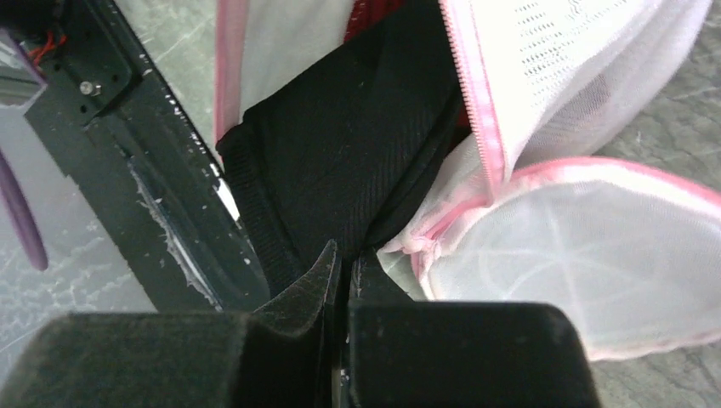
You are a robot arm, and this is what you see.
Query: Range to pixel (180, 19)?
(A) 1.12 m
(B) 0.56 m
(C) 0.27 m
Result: (C) 0.27 m
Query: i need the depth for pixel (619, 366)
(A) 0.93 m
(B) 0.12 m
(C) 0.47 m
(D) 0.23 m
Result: (D) 0.23 m
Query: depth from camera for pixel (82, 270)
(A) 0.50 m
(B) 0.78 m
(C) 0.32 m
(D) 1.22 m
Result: (C) 0.32 m
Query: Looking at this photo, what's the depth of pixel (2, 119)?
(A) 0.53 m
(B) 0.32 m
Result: (B) 0.32 m
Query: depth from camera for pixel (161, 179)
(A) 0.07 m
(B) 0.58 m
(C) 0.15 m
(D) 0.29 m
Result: (D) 0.29 m
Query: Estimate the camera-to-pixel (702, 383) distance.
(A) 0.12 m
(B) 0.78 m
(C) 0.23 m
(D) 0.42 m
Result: (C) 0.23 m
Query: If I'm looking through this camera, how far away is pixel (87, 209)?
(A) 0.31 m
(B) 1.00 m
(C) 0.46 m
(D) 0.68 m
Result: (A) 0.31 m
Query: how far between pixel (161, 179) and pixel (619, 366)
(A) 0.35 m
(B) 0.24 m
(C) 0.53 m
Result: (A) 0.35 m
